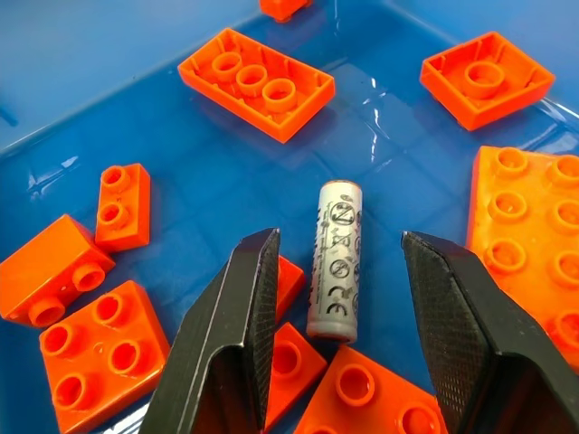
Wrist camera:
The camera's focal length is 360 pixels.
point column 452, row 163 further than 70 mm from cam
Yep.
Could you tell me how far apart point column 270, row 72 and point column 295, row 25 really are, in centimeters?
Straight line: 4.8 cm.
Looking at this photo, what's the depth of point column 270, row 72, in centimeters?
15.8 cm or so.
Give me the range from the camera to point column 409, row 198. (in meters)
Estimated at 0.130 m.
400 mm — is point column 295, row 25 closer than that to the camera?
Yep.
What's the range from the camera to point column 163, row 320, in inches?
Depth: 4.6 in.
